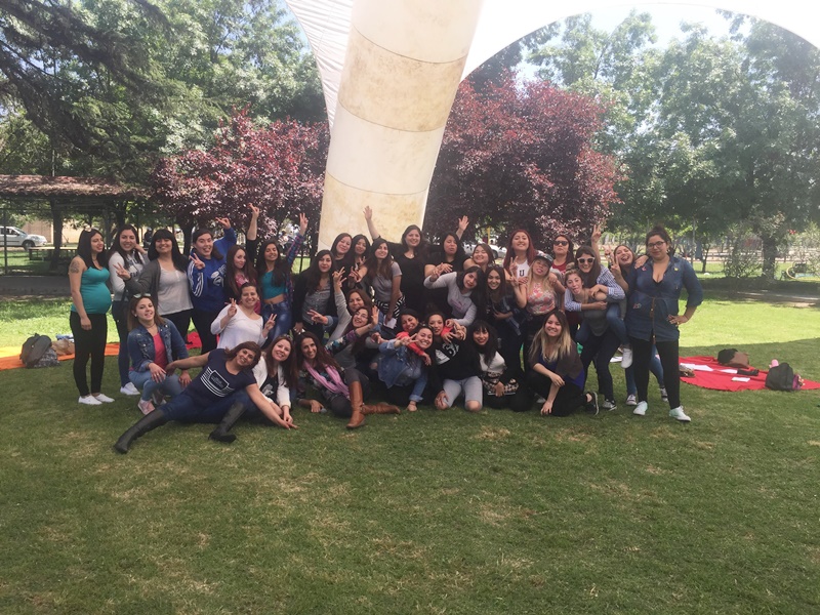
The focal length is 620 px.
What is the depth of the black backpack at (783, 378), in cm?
647.7
